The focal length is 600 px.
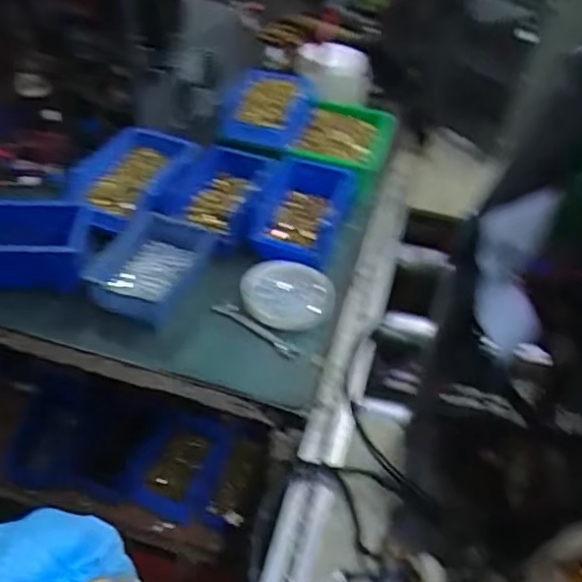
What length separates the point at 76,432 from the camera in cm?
101.9

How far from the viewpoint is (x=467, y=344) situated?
19.90 inches

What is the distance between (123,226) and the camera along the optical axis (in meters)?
0.79

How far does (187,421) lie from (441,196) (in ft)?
1.95

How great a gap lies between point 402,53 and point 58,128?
2.615 feet

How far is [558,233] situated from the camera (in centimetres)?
41.7

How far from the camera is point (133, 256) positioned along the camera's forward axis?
2.607 ft

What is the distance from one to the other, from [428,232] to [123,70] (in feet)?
1.74

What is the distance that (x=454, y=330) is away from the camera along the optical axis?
0.51m

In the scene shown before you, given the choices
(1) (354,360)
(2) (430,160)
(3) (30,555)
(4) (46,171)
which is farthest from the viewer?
(2) (430,160)

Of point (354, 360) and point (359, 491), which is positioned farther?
point (354, 360)

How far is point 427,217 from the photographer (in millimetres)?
949

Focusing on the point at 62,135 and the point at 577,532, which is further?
the point at 62,135

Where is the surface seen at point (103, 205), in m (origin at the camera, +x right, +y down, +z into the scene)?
(-0.250, -0.113, 0.800)

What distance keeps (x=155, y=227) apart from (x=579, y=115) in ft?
1.83

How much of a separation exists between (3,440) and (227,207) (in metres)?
0.56

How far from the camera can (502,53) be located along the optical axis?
968mm

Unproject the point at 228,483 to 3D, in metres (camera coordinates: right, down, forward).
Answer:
(-0.101, 0.310, 0.966)

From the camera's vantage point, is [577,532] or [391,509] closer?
[577,532]

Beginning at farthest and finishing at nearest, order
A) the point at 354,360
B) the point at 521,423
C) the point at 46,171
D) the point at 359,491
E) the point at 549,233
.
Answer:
the point at 46,171, the point at 354,360, the point at 359,491, the point at 521,423, the point at 549,233

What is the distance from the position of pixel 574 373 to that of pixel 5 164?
80.1 centimetres

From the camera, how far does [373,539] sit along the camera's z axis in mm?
554

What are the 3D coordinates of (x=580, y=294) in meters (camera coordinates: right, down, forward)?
(0.221, 0.003, 0.458)
